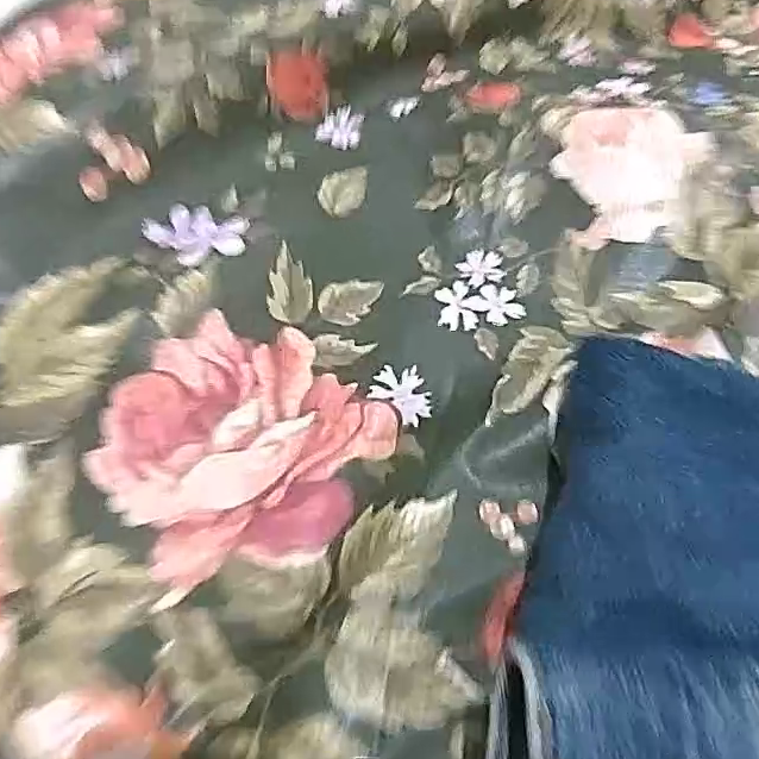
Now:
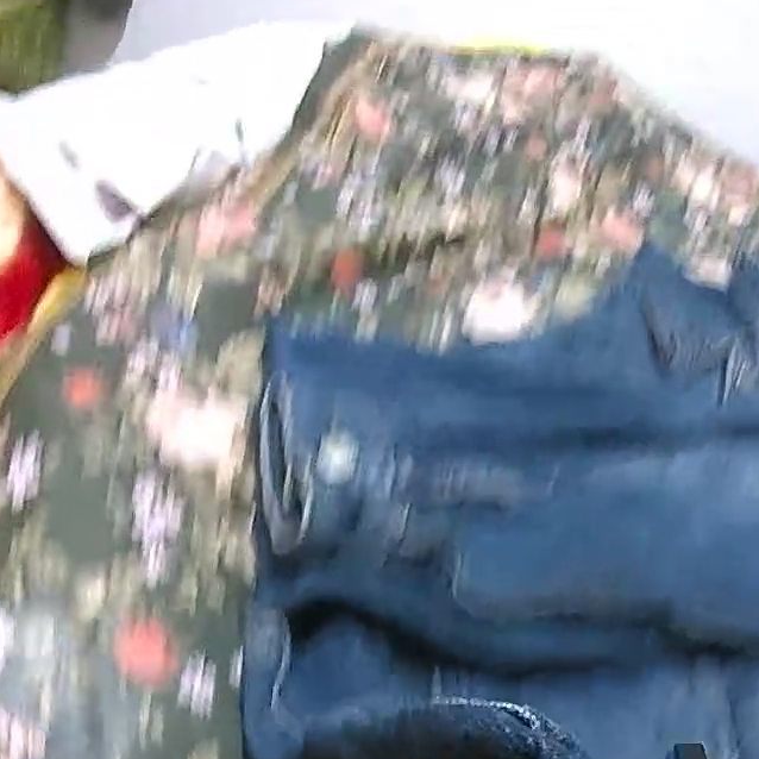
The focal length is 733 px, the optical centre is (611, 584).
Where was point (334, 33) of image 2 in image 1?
out of view
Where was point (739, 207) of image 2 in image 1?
out of view
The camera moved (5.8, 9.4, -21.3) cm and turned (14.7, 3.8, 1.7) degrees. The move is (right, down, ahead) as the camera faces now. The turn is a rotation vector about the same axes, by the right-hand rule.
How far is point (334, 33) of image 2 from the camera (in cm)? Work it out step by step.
Match in image 1: out of view, so can't triangulate
Estimated depth ≈ 57.7 cm
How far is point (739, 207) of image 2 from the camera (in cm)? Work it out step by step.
Match in image 1: out of view, so can't triangulate
Estimated depth ≈ 69.1 cm
